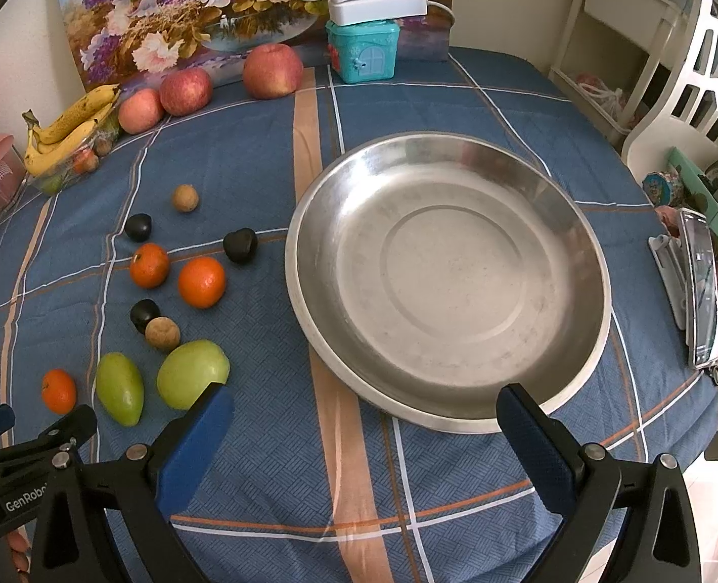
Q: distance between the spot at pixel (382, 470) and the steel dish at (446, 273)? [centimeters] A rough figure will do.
about 15 centimeters

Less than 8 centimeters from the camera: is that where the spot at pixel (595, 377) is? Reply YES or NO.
NO

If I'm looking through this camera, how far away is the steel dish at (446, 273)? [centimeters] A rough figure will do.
about 23 centimeters

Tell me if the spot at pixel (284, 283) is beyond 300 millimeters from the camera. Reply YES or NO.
NO

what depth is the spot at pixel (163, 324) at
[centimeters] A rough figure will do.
about 19 centimeters

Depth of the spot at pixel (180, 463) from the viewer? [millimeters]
about 64 millimeters

